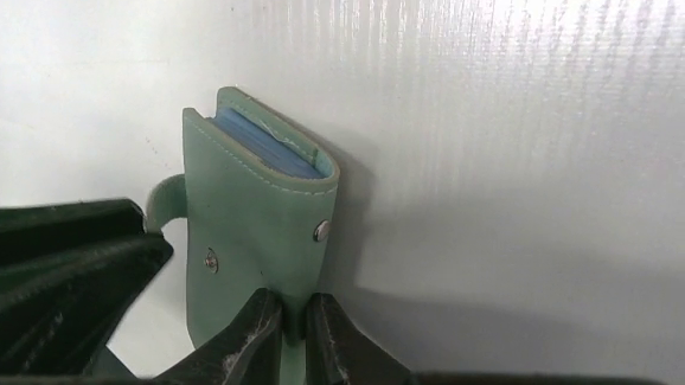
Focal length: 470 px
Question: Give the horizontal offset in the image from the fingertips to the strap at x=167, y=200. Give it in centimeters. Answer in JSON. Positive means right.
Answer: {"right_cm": -5.0}

